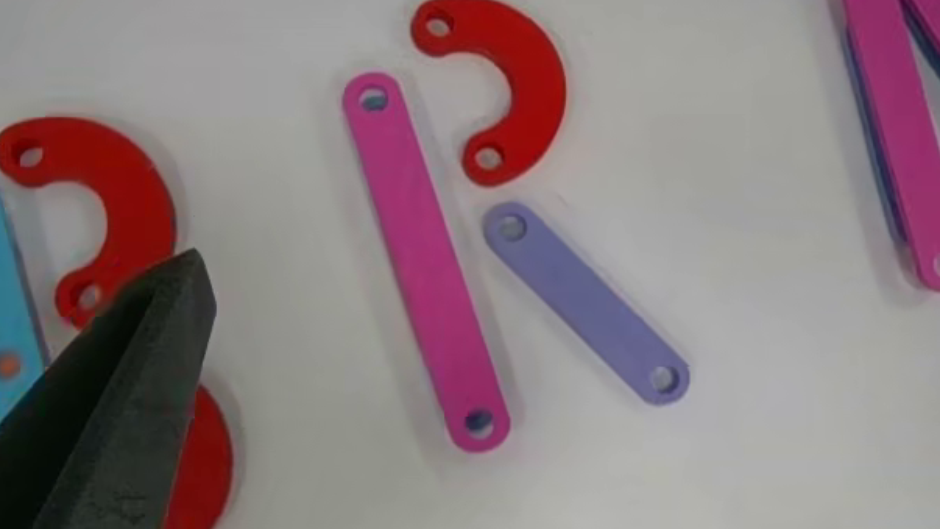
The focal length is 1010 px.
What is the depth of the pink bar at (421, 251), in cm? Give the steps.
Real size ~ 13.0 cm
Opposite edges: (362, 75), (487, 449)
Size in the image = sqrt((487 - 362)**2 + (449 - 75)**2) = 394 px
Distance from the camera = focal length * real size / size in the image = 1010 * 13.0 / 394 = 33.3 cm
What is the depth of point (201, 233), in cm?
32.8
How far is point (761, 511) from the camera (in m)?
0.332
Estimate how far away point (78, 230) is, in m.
0.323
